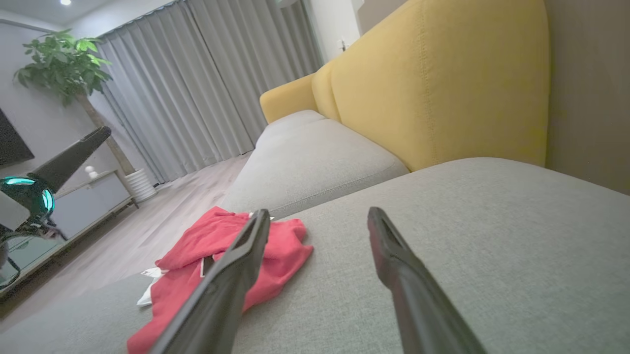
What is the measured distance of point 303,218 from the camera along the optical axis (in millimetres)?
419

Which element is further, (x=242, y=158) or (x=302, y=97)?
(x=242, y=158)

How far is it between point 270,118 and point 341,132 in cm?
193.8

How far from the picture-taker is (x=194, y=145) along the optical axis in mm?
3548

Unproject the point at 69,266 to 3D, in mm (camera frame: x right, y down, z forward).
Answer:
(-1872, 532, 1760)

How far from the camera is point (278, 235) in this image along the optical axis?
0.323 meters

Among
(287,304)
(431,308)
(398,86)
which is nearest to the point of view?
(431,308)

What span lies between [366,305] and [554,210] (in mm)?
229

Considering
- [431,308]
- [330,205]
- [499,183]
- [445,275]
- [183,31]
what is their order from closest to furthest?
[431,308] < [445,275] < [499,183] < [330,205] < [183,31]

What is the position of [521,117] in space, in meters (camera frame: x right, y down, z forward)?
(0.450, -0.173, 0.514)

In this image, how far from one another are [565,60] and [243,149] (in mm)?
3552

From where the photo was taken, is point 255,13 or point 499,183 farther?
point 255,13

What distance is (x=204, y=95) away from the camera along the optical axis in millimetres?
3297

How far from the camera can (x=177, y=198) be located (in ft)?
8.248

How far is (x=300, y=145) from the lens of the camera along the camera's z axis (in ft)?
3.196

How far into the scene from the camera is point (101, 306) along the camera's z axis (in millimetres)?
373

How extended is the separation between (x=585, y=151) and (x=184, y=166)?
4078 mm

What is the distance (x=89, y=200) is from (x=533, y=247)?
2962mm

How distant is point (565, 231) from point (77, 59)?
3.731 m

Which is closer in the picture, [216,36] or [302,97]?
[302,97]

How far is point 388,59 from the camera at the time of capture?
576mm

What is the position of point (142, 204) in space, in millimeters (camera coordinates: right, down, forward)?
(-2045, 88, 2838)

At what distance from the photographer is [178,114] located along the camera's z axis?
11.056 feet
